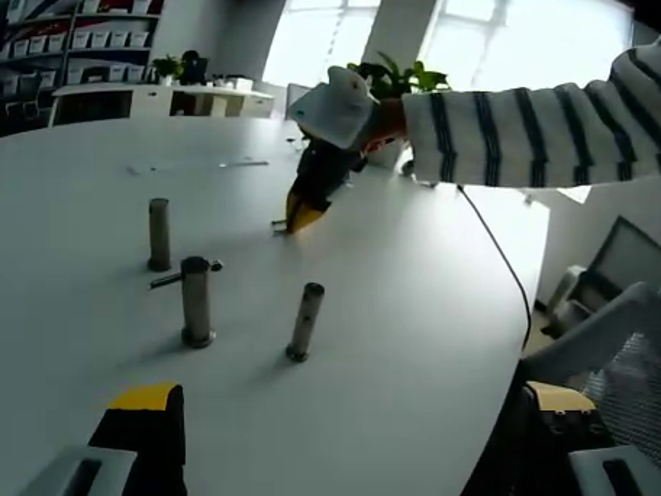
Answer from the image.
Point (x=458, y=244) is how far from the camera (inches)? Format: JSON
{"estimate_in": 20.4}
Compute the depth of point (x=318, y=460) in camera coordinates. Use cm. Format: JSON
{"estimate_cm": 15.0}
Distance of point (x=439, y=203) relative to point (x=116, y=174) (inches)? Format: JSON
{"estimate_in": 27.8}
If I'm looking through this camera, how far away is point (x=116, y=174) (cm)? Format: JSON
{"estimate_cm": 41.2}
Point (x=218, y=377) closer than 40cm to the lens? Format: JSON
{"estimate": true}
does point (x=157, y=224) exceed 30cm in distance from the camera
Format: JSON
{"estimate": false}
